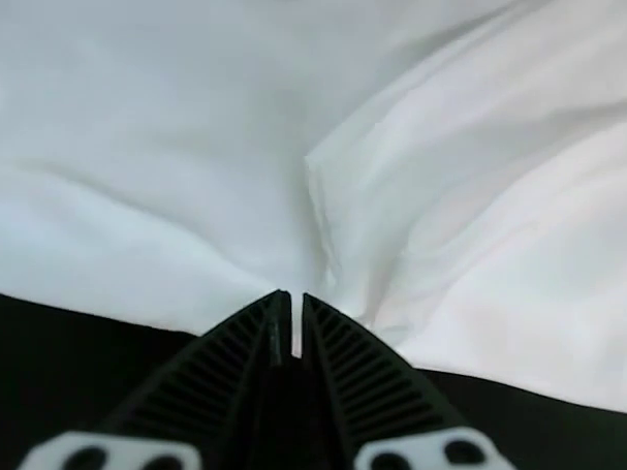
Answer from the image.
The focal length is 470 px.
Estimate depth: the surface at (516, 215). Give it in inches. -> 5.8 in
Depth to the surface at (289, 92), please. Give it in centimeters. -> 14.3 cm
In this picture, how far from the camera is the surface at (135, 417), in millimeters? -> 86 mm
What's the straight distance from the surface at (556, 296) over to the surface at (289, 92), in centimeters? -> 10.8 cm
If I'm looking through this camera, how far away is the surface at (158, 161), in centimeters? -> 14.8 cm
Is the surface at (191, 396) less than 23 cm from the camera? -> Yep
